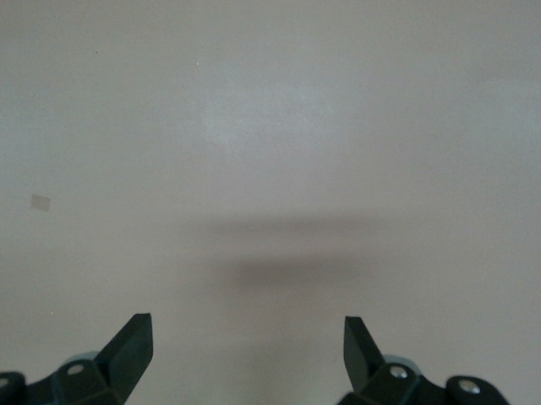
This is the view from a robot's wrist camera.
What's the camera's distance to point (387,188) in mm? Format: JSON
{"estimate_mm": 532}
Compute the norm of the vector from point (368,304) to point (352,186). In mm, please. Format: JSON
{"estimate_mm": 204}
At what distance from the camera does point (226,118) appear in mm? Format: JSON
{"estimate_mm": 518}
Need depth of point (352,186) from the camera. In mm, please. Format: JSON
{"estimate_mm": 532}
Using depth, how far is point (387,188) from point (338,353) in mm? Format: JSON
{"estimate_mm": 297}
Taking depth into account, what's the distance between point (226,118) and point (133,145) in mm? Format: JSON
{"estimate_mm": 158}
